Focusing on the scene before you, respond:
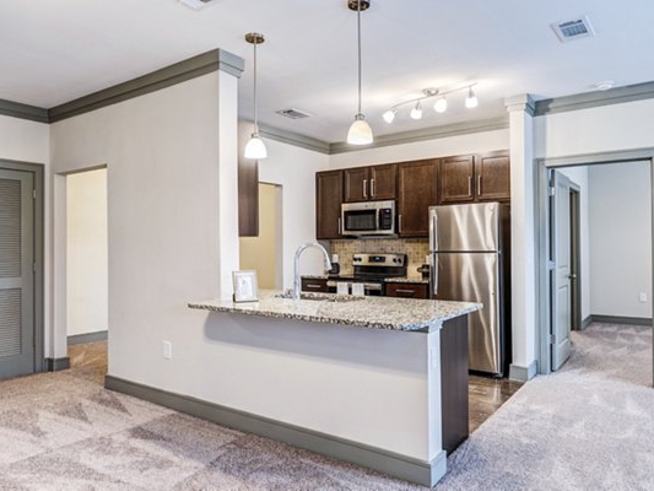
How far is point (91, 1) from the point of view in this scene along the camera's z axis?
8.88ft

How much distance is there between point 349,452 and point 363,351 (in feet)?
1.87

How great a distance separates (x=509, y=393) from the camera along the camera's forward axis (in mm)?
4052

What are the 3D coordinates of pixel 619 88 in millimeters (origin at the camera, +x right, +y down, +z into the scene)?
(2466, -1321, 4201)

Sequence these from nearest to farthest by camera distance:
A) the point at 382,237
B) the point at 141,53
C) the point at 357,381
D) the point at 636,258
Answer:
the point at 357,381 < the point at 141,53 < the point at 382,237 < the point at 636,258

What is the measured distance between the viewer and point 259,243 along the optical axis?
7.11m

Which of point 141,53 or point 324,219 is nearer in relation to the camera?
point 141,53

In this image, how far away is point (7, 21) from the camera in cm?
294

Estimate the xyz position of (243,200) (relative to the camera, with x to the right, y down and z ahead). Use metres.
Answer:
(-0.62, -0.33, 3.69)

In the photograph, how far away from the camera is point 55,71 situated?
377cm

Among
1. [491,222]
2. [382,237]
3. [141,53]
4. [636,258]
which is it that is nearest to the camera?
[141,53]

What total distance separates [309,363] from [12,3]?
8.54 feet

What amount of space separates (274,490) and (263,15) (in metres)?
2.58

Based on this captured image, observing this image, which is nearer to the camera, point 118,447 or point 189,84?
point 118,447

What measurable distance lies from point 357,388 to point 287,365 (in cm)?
50

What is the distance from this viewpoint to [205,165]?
349 centimetres

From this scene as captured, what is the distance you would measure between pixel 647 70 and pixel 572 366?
2761 mm

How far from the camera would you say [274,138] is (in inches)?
222

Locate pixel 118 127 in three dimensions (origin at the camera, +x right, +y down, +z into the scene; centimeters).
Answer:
(-174, -99, 413)

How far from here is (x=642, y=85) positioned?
4.11 m

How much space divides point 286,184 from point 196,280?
2488 mm

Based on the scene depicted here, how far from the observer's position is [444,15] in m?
2.90

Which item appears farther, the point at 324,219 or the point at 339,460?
the point at 324,219
